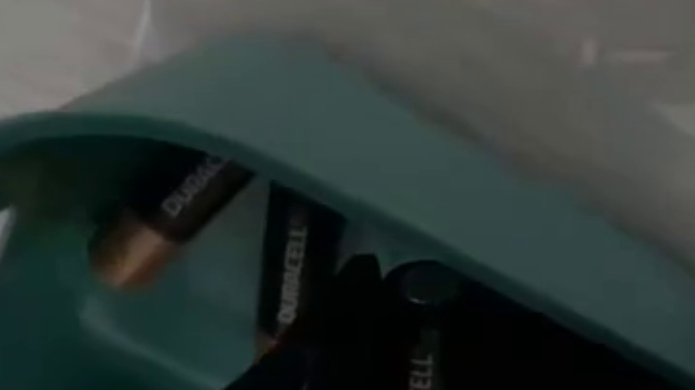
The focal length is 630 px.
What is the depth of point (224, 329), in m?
0.139
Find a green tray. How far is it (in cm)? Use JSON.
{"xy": [76, 348], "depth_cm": 12.8}
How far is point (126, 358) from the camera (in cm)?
13.6
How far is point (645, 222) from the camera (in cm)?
12.0
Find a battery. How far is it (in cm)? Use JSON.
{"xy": [178, 197], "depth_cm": 10.9}
